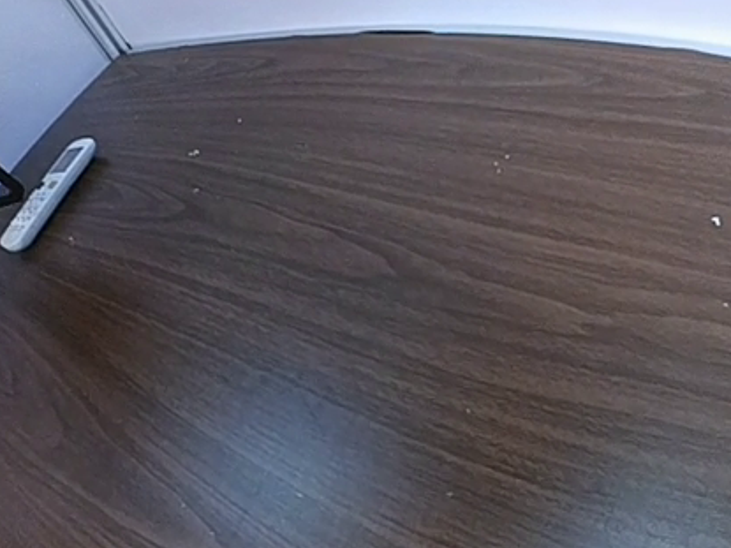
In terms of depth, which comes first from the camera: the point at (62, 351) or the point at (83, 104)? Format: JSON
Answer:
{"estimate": "point at (62, 351)"}
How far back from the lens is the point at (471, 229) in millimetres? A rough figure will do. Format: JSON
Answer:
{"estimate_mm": 340}
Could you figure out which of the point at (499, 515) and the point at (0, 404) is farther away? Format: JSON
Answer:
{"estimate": "point at (0, 404)"}
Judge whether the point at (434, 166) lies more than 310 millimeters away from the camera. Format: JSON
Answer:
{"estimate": true}
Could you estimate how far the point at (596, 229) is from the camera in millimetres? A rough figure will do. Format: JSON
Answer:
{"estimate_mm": 309}
